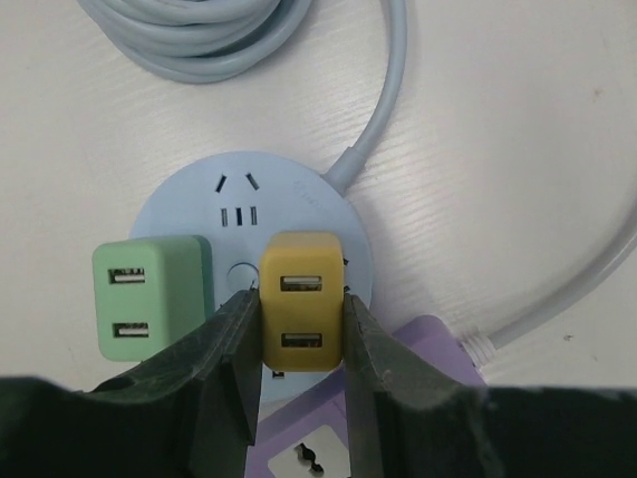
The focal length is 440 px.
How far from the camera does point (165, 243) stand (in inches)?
6.28

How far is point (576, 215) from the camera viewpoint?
196mm

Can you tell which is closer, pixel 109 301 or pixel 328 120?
pixel 109 301

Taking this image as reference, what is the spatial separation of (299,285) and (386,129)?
0.097 m

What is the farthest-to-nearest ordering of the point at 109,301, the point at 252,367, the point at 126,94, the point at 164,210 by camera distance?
the point at 126,94 → the point at 164,210 → the point at 109,301 → the point at 252,367

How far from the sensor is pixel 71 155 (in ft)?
0.718

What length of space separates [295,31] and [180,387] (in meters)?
0.180

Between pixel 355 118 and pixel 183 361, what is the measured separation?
5.87 inches

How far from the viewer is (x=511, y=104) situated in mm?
197

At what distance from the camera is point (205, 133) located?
0.211 m

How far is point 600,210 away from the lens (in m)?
0.194

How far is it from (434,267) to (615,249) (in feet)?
0.262

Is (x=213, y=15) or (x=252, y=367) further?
(x=213, y=15)

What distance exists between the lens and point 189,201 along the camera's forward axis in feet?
0.612

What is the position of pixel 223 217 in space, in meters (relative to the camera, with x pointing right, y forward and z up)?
(-0.040, 0.185, 0.009)

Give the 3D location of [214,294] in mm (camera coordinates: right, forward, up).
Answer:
(-44, 183, -24)

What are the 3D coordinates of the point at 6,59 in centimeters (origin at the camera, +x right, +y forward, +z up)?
(-15.8, 22.1, 9.1)

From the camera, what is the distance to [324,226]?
186 mm

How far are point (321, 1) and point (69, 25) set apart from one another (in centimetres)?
12.5

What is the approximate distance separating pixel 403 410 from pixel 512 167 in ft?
0.623

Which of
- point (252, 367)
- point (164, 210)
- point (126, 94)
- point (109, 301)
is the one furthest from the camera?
point (126, 94)

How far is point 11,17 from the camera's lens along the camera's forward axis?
8.63 inches
